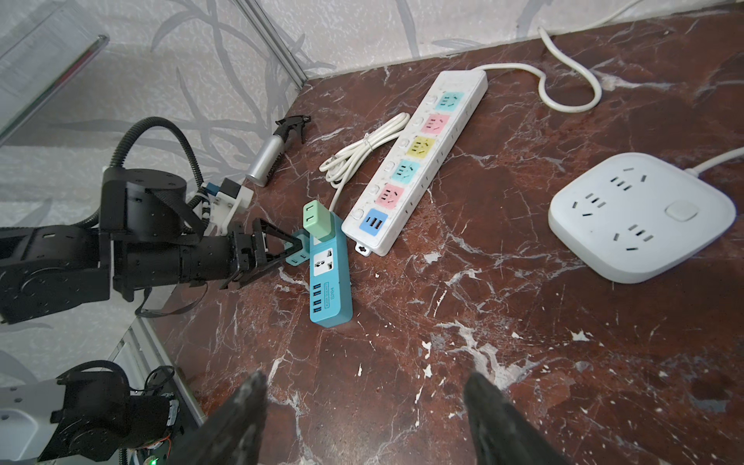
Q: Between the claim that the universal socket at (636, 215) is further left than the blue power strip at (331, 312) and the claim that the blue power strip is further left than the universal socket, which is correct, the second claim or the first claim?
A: The second claim
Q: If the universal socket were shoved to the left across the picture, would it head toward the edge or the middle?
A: The middle
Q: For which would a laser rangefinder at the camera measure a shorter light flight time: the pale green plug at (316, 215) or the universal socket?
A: The universal socket
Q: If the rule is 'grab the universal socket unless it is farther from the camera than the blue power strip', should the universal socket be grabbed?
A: Yes
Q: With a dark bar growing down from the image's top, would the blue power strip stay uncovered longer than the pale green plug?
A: Yes
